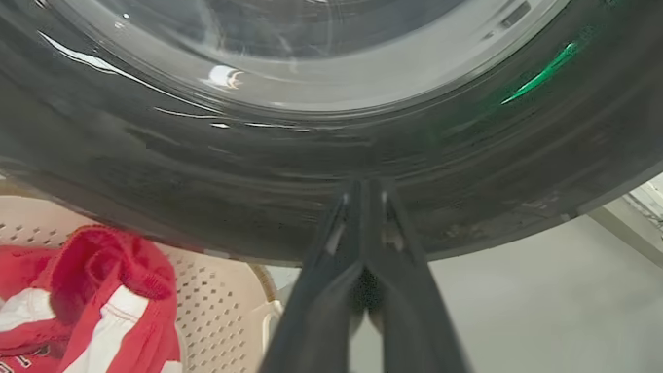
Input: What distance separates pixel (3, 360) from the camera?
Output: 0.364 meters or so.
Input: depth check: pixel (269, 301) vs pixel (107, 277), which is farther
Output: Pixel (269, 301) sits farther back.
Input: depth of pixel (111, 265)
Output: It's roughly 0.377 meters from the lens.
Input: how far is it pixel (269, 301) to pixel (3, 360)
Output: ~0.204 meters
